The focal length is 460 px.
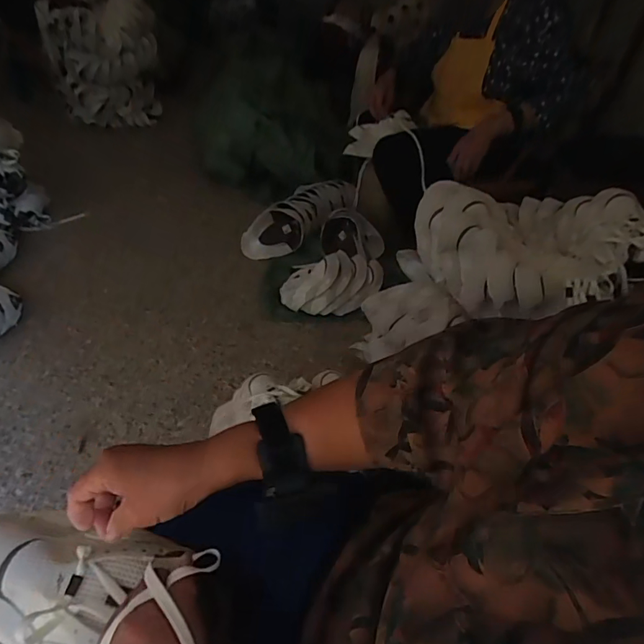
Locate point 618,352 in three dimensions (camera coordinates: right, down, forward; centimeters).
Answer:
(13.7, 1.4, 21.0)

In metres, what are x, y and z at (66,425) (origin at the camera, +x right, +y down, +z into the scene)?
(-0.560, 0.228, 1.002)

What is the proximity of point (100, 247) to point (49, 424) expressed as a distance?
70.5 centimetres

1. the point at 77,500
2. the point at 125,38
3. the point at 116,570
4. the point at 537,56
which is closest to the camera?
the point at 77,500

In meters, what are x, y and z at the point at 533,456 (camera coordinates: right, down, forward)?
(0.119, 0.076, 0.257)

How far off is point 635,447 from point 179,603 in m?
0.31

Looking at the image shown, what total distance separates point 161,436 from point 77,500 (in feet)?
2.17

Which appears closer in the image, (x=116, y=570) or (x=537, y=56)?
(x=116, y=570)

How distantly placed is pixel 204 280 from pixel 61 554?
107.2 cm

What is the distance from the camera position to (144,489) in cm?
33.5

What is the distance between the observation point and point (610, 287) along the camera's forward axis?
687 millimetres

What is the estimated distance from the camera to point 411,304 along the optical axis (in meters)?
0.85

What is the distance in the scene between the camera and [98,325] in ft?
4.15

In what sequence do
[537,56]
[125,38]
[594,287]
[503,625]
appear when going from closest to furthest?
[503,625], [594,287], [537,56], [125,38]

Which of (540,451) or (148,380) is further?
(148,380)

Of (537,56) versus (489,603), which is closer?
(489,603)

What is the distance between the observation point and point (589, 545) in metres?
0.20

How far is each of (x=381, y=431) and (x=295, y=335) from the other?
93.6cm

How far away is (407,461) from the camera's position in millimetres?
350

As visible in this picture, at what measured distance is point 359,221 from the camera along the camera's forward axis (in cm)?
150.0

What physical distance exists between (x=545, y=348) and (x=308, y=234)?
134.3 centimetres

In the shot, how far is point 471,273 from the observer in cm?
70.3

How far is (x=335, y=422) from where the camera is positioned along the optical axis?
35.9cm
